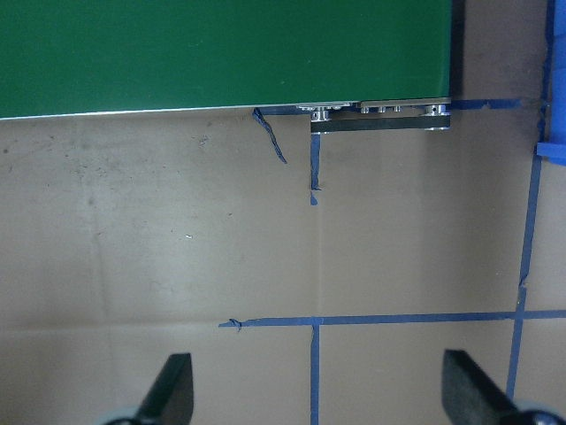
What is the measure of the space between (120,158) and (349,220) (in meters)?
0.256

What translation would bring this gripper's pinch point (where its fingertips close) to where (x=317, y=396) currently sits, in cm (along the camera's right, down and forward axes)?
(2.7, 16.6, 34.2)

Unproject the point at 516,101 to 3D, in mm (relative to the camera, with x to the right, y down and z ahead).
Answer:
(242, -116, 428)

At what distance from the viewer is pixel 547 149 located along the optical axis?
0.417 m

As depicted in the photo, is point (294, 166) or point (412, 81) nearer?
point (412, 81)

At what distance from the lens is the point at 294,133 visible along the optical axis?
0.434 m

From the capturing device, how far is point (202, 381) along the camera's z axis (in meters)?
0.497

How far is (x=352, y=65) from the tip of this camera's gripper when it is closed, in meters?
0.270

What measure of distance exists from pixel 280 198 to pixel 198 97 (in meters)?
0.144

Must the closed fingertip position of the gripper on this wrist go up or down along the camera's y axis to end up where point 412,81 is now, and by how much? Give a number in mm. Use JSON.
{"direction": "up", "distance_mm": 170}

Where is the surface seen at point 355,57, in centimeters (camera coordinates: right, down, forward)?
(6.0, -13.3, 35.1)

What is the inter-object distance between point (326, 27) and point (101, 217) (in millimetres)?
307

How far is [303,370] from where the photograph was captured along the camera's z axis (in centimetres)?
49.4

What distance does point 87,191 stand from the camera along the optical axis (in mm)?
447

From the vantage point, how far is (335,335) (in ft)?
1.589

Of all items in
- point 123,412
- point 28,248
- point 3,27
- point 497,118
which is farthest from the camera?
point 123,412

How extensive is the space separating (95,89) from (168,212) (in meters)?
0.148

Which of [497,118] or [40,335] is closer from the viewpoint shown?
[497,118]

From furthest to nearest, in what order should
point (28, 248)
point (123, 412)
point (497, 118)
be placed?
point (123, 412)
point (28, 248)
point (497, 118)

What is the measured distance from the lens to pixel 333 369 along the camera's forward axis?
494mm

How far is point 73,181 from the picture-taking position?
44.5cm

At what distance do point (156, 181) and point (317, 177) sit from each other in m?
0.174

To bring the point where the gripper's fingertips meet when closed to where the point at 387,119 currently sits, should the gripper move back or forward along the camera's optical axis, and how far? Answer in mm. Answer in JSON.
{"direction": "forward", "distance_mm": 209}

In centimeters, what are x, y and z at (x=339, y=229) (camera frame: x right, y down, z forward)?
(6.0, 1.9, 45.7)

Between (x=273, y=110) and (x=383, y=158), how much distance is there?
12.7cm

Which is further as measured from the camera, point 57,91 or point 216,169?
point 216,169

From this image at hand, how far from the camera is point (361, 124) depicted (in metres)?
0.376
